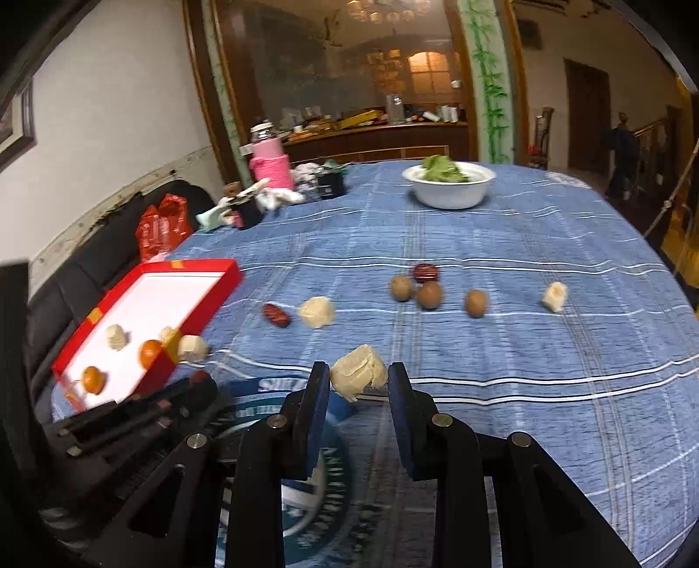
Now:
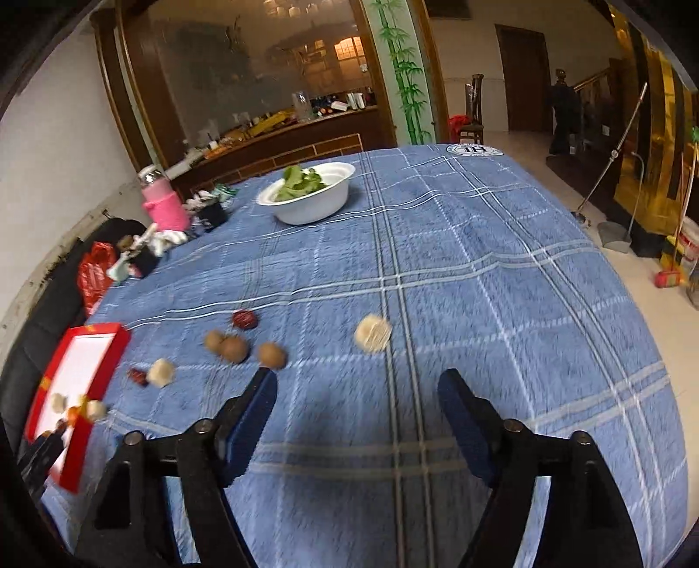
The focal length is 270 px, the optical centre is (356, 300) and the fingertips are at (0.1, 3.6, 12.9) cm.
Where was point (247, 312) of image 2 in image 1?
[432, 267]
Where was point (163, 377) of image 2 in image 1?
[325, 316]
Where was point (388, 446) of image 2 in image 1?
[583, 379]
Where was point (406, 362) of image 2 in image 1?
[578, 322]
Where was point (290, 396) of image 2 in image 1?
[500, 340]
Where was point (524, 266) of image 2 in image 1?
[630, 274]
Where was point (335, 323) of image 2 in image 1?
[517, 288]
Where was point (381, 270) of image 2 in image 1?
[536, 257]
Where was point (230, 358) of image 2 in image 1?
[424, 303]
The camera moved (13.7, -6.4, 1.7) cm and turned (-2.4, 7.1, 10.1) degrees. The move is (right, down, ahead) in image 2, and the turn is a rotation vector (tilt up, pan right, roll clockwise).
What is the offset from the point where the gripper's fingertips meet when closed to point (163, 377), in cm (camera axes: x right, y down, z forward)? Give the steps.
Match in image 1: (325, 316)
Lens distortion: too large to triangulate
Depth ≈ 20.6 cm
Right of the camera ≈ -19.0 cm
Down from the camera ≈ 7.6 cm
Offset = (right, down, depth) - fingertips = (-19.0, 7.6, 20.6) - (0.1, 3.6, 12.9) = (-19.1, 4.0, 7.7) cm
Would the fingertips close on that exact spot? no
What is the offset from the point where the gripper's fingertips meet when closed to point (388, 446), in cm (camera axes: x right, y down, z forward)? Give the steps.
Match in image 1: (583, 379)
Lens distortion: too large to triangulate
Depth ≈ 14.3 cm
Right of the camera ≈ 1.9 cm
Down from the camera ≈ 8.7 cm
Offset = (right, down, depth) - fingertips = (1.9, 8.7, 14.3) - (0.1, 3.6, 12.9) = (1.8, 5.1, 1.4) cm
Would the fingertips close on that exact spot? no
